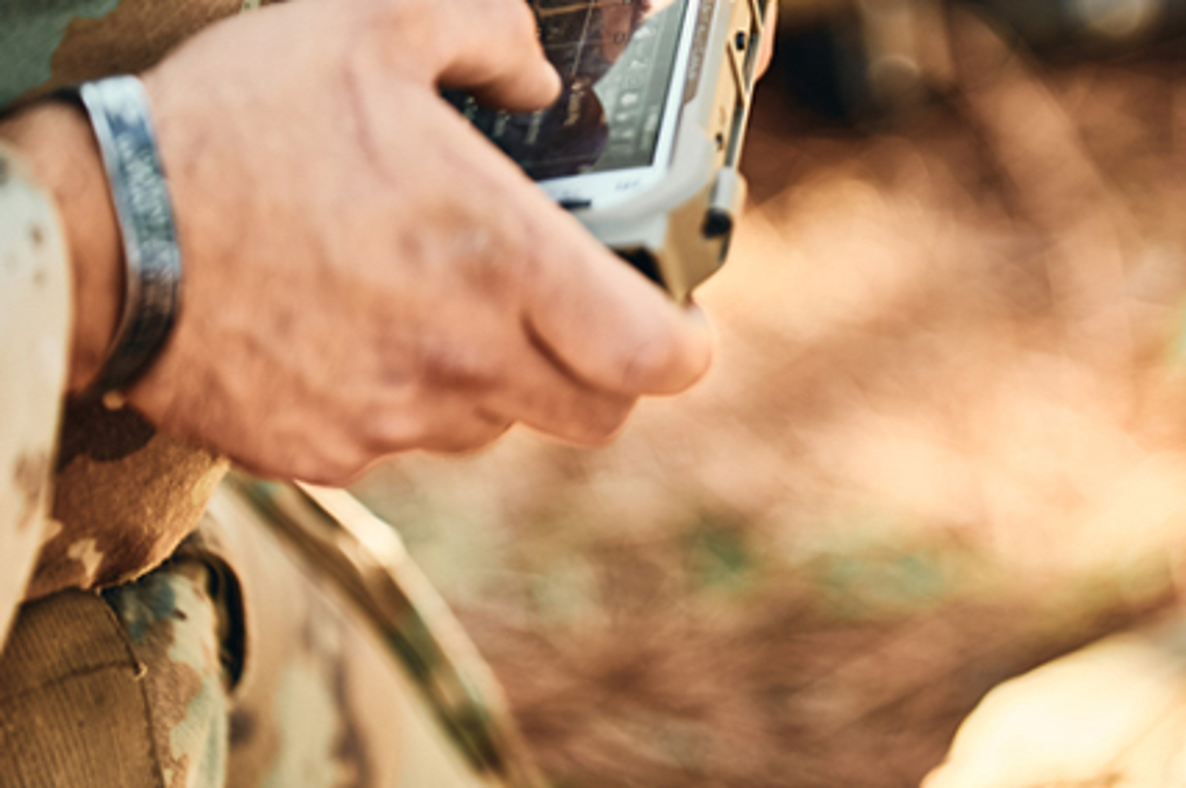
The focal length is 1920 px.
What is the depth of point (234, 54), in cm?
44.5
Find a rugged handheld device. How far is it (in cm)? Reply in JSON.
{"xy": [629, 45], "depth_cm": 57.1}
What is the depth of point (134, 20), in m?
0.486
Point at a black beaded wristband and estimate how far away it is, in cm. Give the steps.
Position in the image: (134, 228)
Opposite edges: (123, 79), (145, 370)
Size in the image = √((145 − 123)² + (370 − 79)²) = 292 px
True size ≈ 6.5 cm
Depth = focal length × true size ÷ size in the image = 1920 × 6.5 ÷ 292 = 42.7 cm
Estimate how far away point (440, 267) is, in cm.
44.5
